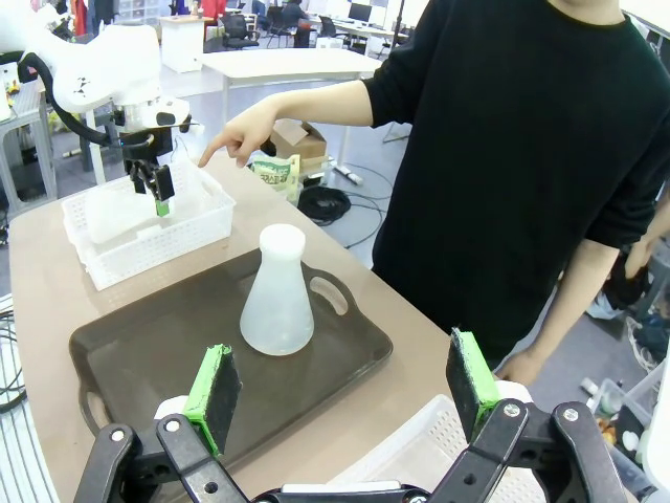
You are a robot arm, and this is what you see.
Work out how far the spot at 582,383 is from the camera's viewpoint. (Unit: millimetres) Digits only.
1597

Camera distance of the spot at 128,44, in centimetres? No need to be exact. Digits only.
43

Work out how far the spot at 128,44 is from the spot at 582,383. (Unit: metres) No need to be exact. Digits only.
2.18

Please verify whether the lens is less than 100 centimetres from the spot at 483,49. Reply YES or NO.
YES

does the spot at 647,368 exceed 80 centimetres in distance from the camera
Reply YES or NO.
YES

